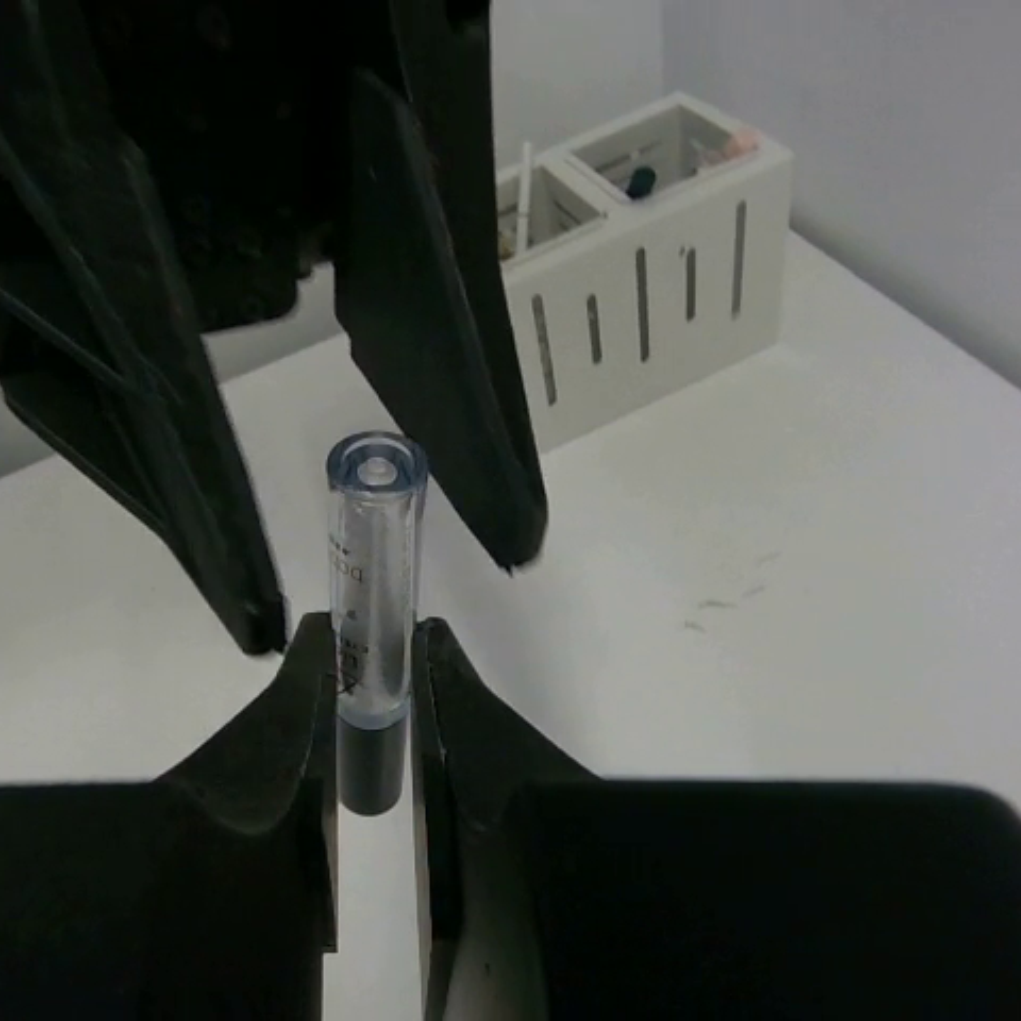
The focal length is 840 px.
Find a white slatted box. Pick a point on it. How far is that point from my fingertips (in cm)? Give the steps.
Where the fingertips would meet: at (378, 642), depth ~ 14.9 cm
White slatted box: at (641, 296), depth ~ 46.5 cm
Forward = object depth - fingertip depth = 46.5 - 14.9 = 31.6 cm
Right of the fingertips ~ 14.1 cm
Down from the fingertips ~ -14.7 cm
Straight-line distance = sqrt(forward**2 + right**2 + down**2) = sqrt(31.6**2 + 14.1**2 + (-14.7)**2) = 37.6 cm
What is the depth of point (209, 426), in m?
0.106
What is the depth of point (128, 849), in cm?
3.6
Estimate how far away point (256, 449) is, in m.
0.596
